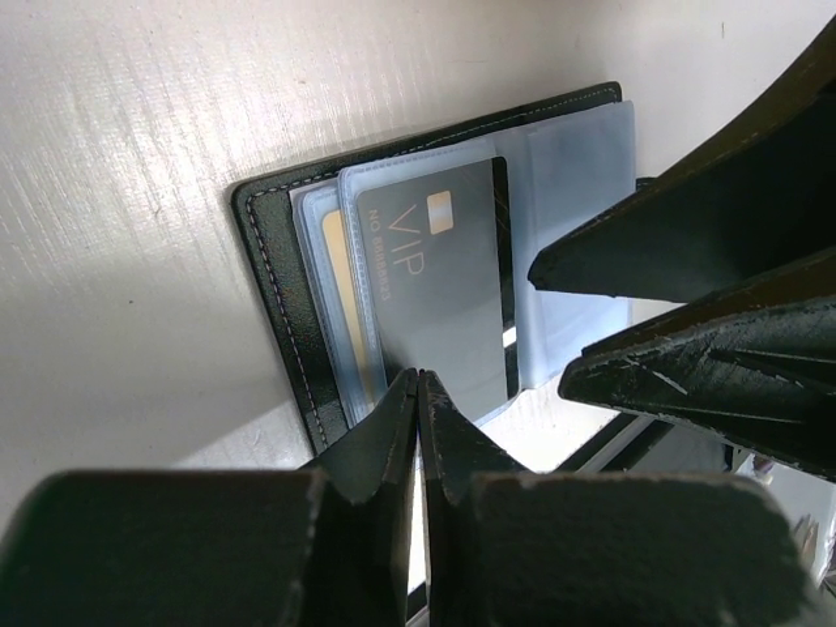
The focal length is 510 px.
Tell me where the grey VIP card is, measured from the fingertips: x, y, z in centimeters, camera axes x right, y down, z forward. (0.6, -4.3, -0.4)
